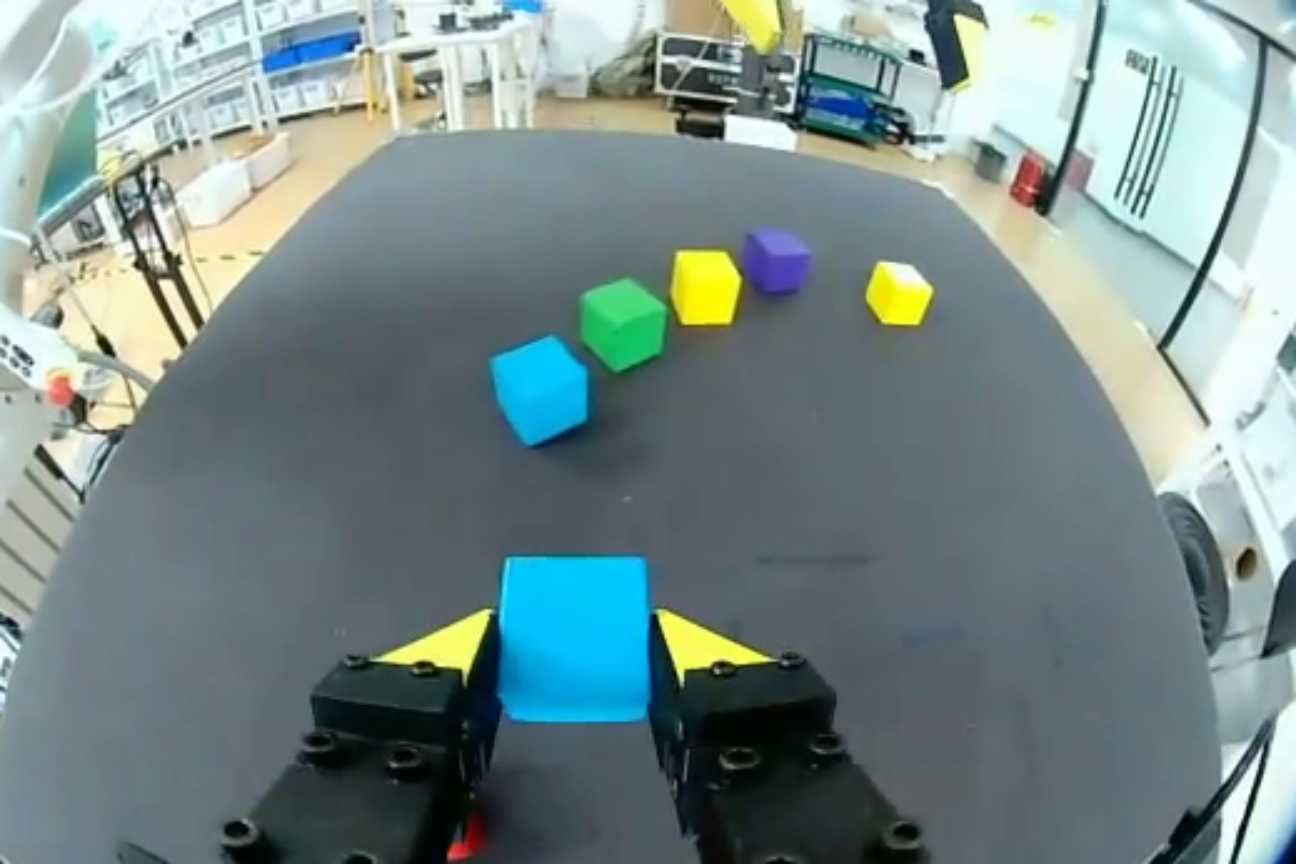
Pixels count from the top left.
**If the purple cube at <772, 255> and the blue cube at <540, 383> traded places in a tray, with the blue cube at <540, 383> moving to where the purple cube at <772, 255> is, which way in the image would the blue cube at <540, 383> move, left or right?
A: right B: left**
A

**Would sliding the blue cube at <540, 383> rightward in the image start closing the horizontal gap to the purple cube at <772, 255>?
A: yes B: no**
A

